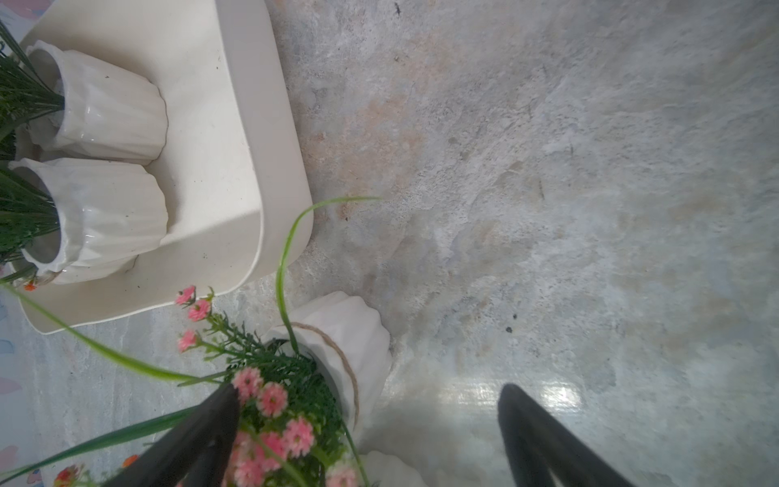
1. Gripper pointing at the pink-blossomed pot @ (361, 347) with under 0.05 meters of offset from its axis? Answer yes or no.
Yes
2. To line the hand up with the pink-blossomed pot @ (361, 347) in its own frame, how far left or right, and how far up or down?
Move 0.8 centimeters left and 3.6 centimeters down.
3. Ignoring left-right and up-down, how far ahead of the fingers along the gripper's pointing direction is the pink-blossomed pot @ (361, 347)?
Around 5.7 centimeters forward.
